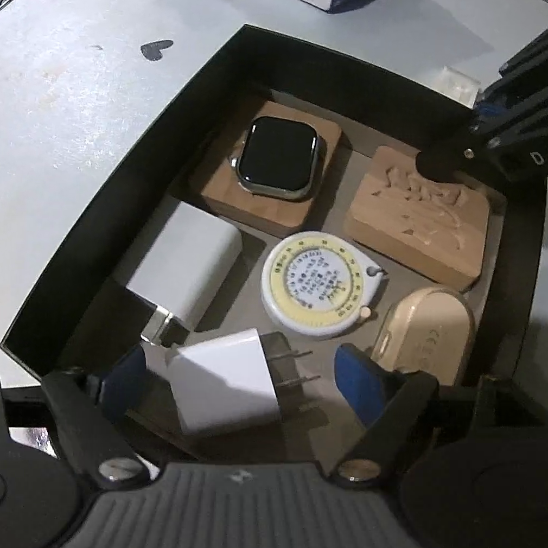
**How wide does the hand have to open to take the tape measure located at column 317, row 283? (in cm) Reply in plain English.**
The estimated width of the tape measure located at column 317, row 283 is 5.6 centimetres.

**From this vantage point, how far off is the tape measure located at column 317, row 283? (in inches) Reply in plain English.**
In this image, the depth of the tape measure located at column 317, row 283 is roughly 7.3 inches.

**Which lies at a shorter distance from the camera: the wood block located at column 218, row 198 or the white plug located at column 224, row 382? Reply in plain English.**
Of the wood block located at column 218, row 198 and the white plug located at column 224, row 382, nearest the camera position is the white plug.

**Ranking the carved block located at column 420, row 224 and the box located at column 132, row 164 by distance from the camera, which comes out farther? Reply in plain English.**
Between the carved block located at column 420, row 224 and the box located at column 132, row 164, the more distant from the lens is the carved block.

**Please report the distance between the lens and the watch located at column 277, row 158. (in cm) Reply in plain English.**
In this image, the depth of the watch located at column 277, row 158 is roughly 19.6 centimetres.

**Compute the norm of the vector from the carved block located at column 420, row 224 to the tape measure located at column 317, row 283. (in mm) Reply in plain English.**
The distance from the carved block located at column 420, row 224 to the tape measure located at column 317, row 283 is 63 millimetres.

